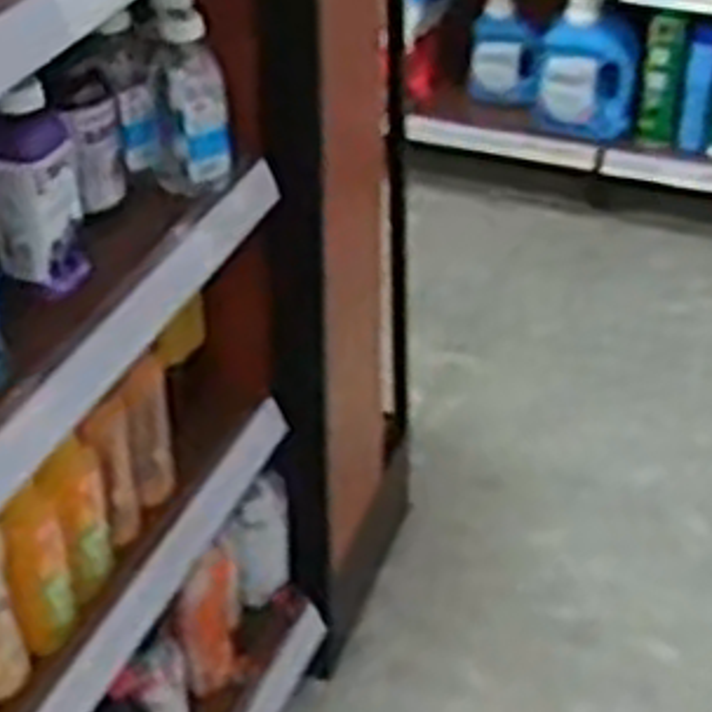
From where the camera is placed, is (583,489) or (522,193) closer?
(583,489)

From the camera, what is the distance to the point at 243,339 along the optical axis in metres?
1.533

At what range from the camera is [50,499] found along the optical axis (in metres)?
1.243

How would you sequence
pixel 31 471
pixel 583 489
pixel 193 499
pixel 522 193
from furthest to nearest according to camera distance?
pixel 522 193 → pixel 583 489 → pixel 193 499 → pixel 31 471

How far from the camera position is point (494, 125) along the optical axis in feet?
9.169

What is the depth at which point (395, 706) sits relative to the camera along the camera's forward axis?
1794 mm

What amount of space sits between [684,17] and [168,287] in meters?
1.517

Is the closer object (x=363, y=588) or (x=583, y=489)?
(x=363, y=588)

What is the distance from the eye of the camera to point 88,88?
1.272m

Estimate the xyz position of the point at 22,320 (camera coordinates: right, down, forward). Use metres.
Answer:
(-0.283, -0.030, 1.238)

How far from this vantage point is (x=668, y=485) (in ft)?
6.804

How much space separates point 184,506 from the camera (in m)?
1.511

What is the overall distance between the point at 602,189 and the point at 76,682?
165.2 centimetres

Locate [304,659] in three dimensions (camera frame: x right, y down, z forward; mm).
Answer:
(-61, 358, 1723)

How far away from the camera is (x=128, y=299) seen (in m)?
1.371

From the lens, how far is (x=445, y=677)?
1.836 metres

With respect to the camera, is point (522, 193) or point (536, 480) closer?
point (536, 480)

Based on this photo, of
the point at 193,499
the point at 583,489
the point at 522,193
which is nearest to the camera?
the point at 193,499

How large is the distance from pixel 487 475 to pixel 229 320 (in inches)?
29.47

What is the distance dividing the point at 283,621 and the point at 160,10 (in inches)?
28.96

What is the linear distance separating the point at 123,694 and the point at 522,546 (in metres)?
0.797

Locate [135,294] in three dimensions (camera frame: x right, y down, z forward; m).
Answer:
(-0.209, -0.058, 1.375)

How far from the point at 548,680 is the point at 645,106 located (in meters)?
1.219
